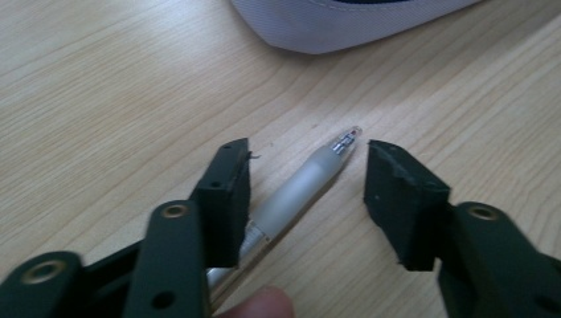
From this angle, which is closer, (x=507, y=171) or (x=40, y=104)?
(x=507, y=171)

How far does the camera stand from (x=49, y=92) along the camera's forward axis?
0.14 meters

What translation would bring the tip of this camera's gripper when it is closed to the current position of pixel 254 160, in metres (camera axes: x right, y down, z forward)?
(-0.020, -0.007, 0.004)

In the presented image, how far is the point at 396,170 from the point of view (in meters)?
0.08

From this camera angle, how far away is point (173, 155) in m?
0.12

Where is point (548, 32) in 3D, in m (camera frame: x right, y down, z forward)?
(0.125, -0.059, 0.134)

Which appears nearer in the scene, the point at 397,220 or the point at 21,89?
the point at 397,220

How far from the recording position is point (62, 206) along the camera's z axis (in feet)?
0.38

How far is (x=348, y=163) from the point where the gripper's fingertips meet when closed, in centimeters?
1.8

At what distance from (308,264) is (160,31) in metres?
0.14

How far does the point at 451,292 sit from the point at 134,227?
10.5 cm

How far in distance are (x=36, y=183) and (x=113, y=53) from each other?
0.07 metres

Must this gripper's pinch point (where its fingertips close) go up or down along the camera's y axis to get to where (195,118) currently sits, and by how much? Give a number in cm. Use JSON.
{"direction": "up", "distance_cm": 2.5}

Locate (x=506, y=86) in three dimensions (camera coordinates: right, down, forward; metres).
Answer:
(0.098, -0.032, 0.124)

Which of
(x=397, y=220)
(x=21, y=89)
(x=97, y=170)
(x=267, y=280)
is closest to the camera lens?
(x=397, y=220)

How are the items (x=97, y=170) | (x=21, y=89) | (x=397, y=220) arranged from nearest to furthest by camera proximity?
(x=397, y=220) < (x=97, y=170) < (x=21, y=89)

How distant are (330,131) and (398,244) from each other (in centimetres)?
5.7

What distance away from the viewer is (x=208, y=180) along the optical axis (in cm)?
7.1

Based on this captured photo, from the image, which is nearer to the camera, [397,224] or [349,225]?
[397,224]

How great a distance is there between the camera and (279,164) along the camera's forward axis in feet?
0.38

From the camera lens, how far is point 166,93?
134mm

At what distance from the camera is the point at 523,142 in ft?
0.37

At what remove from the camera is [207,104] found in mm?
130

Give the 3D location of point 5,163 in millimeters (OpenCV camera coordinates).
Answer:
(-120, 2, 124)

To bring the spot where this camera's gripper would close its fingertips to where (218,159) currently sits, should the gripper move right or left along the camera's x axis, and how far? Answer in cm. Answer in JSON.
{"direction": "left", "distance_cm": 2.7}

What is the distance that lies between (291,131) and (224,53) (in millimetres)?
55

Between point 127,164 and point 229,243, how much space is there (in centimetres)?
7.3
